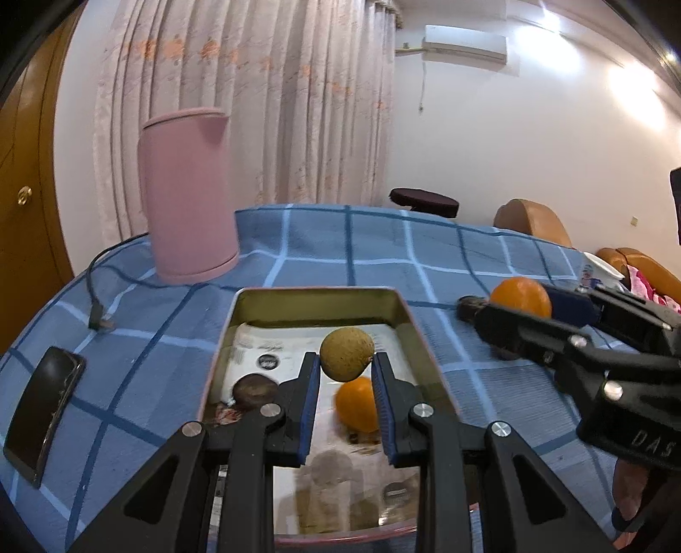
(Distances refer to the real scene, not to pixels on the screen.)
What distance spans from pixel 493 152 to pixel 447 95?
0.71 m

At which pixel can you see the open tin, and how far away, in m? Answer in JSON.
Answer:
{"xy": [415, 323], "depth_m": 0.200}

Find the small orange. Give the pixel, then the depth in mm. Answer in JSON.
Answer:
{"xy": [357, 403], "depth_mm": 153}

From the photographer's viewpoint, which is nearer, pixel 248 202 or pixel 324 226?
pixel 324 226

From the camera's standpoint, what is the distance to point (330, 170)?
1.67 metres

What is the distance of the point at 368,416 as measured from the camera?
0.15m

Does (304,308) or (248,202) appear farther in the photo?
(248,202)

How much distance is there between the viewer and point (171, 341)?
0.701 feet

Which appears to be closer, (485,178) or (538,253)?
(538,253)

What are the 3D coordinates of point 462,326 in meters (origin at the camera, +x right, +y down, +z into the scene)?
(0.137, 0.039, 0.278)

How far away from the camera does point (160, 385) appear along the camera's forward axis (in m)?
0.17

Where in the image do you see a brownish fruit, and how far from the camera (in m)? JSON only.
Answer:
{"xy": [347, 355], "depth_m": 0.114}

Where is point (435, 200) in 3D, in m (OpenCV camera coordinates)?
(0.782, -0.790, 2.023)

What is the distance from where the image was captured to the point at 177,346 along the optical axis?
0.687ft

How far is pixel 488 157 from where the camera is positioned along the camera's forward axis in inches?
78.74

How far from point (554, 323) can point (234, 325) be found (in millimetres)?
221

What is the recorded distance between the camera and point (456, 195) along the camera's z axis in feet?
7.66

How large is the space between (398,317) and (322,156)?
1.55 m

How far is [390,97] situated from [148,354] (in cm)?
270.2

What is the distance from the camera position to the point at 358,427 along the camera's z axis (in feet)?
0.50
